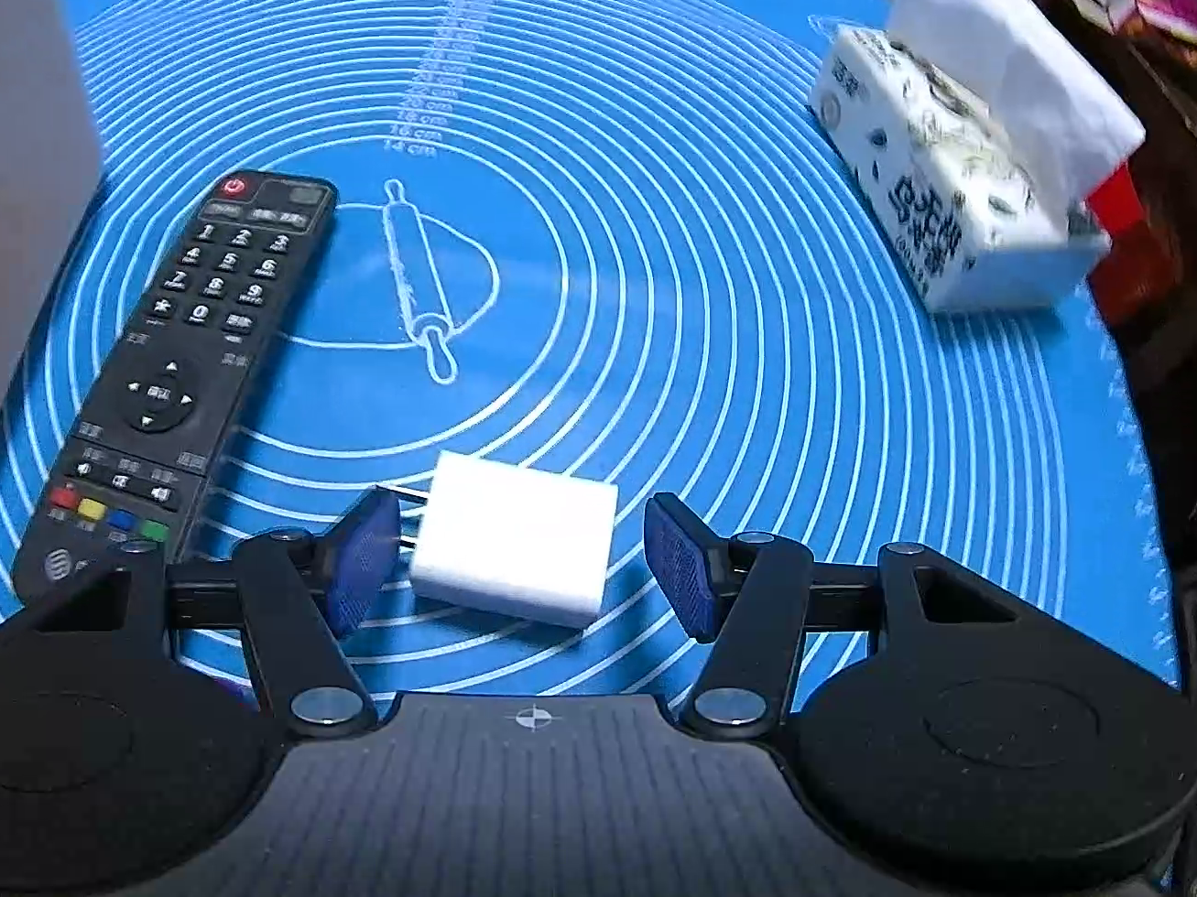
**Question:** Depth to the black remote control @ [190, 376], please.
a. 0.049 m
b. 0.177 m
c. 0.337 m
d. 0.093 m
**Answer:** b

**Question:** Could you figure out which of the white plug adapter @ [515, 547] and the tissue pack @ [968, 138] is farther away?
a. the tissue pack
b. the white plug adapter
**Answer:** a

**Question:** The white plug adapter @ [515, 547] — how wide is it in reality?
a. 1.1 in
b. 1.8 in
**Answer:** b

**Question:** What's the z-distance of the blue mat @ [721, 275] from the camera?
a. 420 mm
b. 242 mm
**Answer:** b

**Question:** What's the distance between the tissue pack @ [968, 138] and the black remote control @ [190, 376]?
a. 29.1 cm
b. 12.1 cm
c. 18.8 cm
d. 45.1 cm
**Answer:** a

